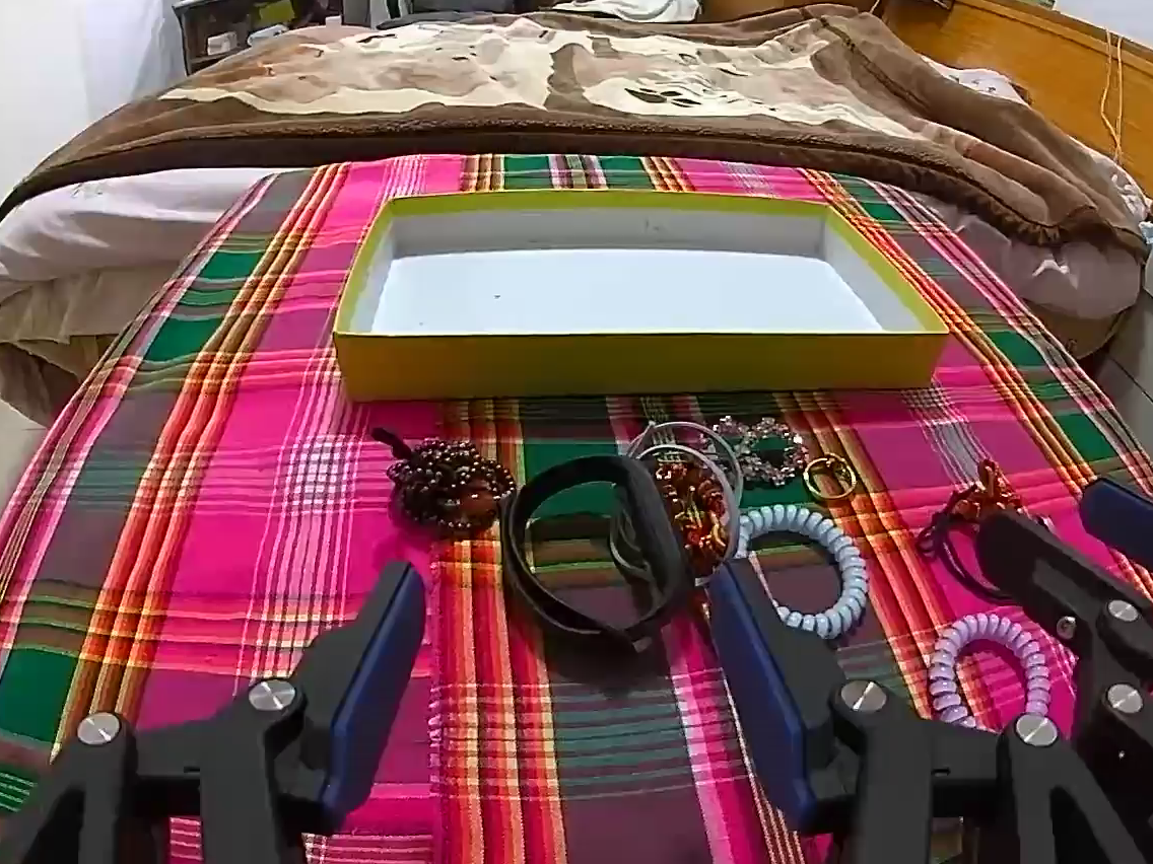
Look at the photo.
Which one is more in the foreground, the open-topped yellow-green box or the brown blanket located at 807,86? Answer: The open-topped yellow-green box
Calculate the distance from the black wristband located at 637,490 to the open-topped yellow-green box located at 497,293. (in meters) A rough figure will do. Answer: 0.17 m
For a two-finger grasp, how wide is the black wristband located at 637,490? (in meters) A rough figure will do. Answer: 0.05 m
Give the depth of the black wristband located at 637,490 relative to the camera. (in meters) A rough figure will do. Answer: 0.19 m
